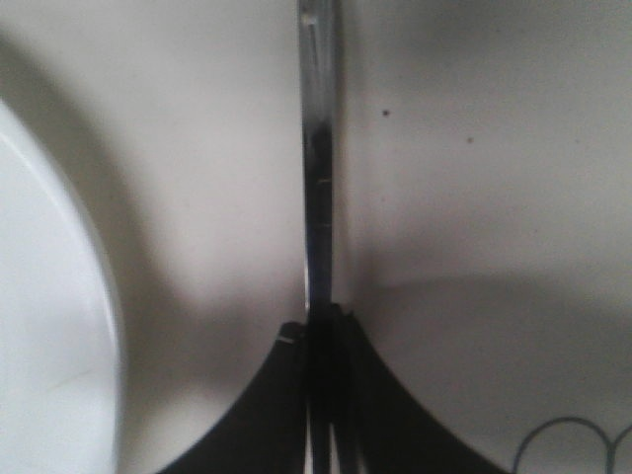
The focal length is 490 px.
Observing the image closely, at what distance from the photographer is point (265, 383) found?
85 mm

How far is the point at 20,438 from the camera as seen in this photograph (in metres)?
0.13

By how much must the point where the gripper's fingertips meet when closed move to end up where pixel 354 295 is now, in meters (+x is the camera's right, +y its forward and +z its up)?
(0.007, 0.007, 0.014)

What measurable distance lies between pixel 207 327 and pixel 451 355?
63mm

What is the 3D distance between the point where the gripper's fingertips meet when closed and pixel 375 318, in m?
0.02

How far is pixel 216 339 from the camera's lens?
12.7 centimetres

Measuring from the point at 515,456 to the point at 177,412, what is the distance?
0.09 metres

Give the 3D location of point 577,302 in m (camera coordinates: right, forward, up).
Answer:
(0.065, 0.121, -0.019)

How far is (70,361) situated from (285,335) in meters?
0.06

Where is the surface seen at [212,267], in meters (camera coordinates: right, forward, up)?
(-0.026, 0.125, -0.011)

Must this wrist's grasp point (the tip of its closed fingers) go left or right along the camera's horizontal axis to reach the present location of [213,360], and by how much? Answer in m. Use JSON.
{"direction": "left", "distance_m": 0.029}

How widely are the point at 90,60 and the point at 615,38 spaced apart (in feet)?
0.41

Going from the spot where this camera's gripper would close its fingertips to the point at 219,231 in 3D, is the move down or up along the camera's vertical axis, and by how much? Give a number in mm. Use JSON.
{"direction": "up", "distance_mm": 30}

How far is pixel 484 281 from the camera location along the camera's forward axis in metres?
0.12

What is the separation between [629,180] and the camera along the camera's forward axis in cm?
11.7

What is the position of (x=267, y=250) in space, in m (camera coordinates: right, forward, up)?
(-0.012, 0.124, -0.006)

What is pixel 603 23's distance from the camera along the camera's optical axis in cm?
11.4

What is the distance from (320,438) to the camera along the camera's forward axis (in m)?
0.12

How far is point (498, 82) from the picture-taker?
11.7cm

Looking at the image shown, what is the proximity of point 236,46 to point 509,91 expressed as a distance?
0.218 ft

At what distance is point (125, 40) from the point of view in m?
0.12

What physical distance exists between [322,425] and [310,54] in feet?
0.30
